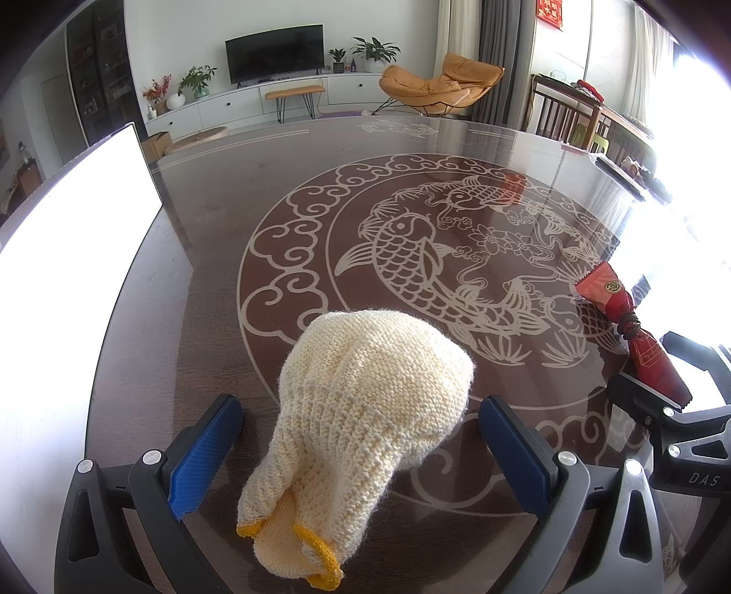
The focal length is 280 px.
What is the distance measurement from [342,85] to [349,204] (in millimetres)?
2568

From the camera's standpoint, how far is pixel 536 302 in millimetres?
149

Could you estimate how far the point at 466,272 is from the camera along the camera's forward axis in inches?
6.42

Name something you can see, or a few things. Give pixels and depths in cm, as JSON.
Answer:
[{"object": "table", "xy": [209, 255], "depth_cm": 17.5}]

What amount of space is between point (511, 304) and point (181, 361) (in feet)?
0.617

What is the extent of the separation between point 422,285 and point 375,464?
11.0 cm

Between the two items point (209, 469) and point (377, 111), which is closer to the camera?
point (209, 469)

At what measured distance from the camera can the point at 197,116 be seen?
1779 millimetres

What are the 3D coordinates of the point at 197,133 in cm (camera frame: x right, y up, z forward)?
(-153.7, 174.0, 190.5)

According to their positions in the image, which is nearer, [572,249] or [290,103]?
[572,249]

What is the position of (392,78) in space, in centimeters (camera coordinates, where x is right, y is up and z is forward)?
(22.9, 167.3, 143.8)

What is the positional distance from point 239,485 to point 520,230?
24.7 centimetres

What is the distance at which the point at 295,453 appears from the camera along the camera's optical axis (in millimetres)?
73

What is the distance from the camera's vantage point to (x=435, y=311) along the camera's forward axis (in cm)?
14.5

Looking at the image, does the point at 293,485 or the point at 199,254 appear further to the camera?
the point at 199,254

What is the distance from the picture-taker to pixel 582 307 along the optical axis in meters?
0.147

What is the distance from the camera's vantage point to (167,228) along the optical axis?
0.202 meters

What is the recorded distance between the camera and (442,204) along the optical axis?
8.15 inches
